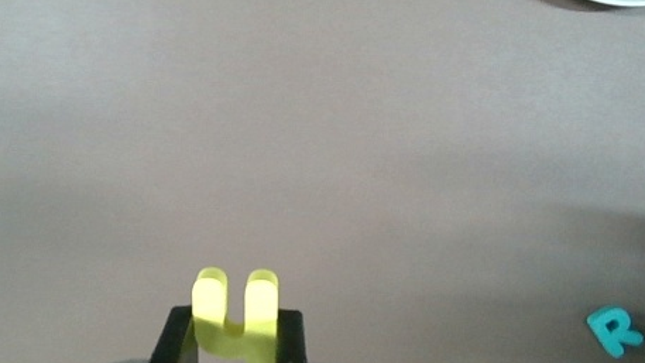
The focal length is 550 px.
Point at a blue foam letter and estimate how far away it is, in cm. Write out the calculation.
Position in the image: (611, 324)
Opposite edges: (601, 309), (625, 344)
Span in pixels = sqrt((625 - 601)^2 + (344 - 309)^2) = 42 px
True span ≈ 3.1 cm
Distance = focal length * true span / span in pixels = 550 * 3.1 / 42 = 40.6 cm
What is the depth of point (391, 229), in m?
0.40
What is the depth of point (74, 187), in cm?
41.1
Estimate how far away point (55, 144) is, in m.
0.41
